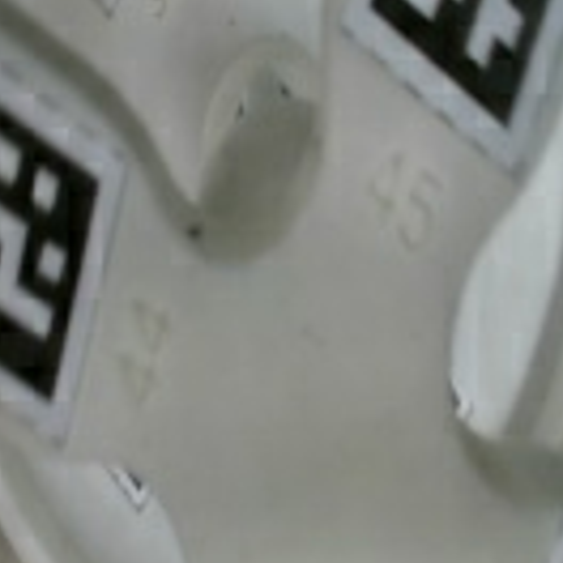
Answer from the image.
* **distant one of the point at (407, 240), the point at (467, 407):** the point at (467, 407)
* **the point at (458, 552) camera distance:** 3.8 in
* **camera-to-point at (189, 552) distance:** 3.7 in
